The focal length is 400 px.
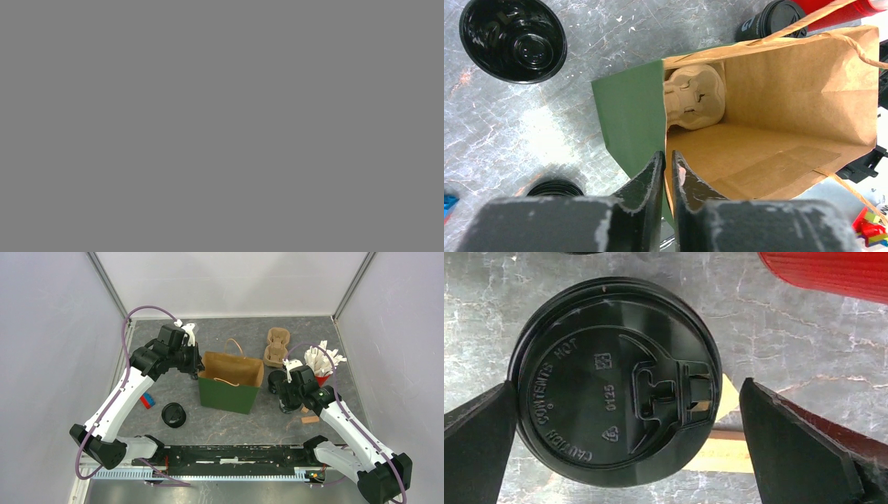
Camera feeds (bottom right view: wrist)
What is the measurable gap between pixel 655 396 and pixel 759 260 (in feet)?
0.475

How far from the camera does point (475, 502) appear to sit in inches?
4.28

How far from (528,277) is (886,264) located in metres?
0.183

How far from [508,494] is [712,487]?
147 millimetres

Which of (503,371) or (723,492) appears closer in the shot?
(503,371)

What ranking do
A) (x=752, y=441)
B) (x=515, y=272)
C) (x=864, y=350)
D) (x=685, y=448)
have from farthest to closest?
1. (x=864, y=350)
2. (x=515, y=272)
3. (x=685, y=448)
4. (x=752, y=441)

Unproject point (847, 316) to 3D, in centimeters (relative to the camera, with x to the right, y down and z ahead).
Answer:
(12.5, -4.3, 28.2)

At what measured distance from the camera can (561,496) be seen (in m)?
0.281

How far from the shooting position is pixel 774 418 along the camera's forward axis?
12.0cm

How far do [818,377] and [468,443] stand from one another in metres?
0.250

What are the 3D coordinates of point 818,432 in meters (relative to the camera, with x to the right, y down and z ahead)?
(0.036, 0.013, 0.099)

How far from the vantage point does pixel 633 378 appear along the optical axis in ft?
0.496

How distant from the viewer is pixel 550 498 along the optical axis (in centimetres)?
28.0

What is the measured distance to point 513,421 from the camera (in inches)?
5.54

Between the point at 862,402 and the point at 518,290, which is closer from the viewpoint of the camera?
the point at 518,290

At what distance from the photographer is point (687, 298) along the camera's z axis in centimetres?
25.3

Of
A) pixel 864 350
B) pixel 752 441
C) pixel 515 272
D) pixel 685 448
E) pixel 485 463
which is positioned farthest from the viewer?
pixel 864 350

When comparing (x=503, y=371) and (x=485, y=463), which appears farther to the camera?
(x=503, y=371)

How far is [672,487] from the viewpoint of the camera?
298 millimetres

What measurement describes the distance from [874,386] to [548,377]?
0.254m

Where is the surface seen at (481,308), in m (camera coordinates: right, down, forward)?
(-0.111, -0.042, 0.228)

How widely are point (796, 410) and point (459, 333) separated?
0.661ft

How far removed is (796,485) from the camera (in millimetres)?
106
